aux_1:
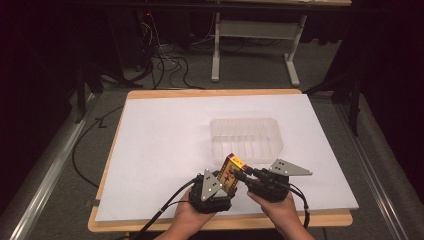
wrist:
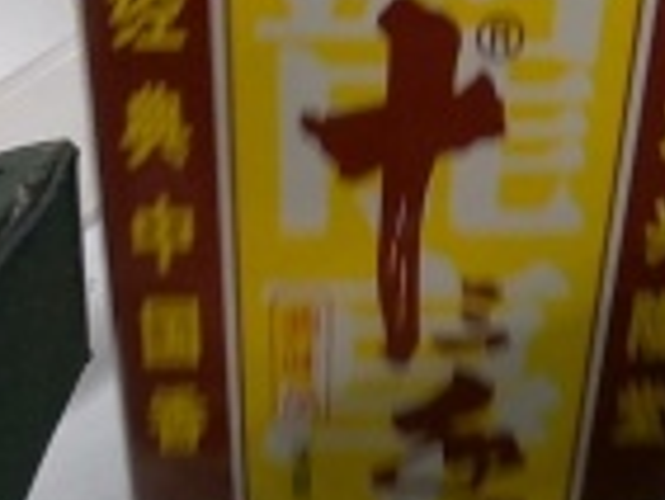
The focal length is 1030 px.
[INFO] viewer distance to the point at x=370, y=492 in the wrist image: 4.3 inches
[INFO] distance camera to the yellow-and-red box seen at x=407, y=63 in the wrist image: 3.4 inches
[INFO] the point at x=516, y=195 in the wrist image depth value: 3.3 inches
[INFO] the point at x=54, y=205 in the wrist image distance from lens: 3.5 inches
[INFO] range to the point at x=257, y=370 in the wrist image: 4.0 inches
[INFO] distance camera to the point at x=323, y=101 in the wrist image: 3.5 inches
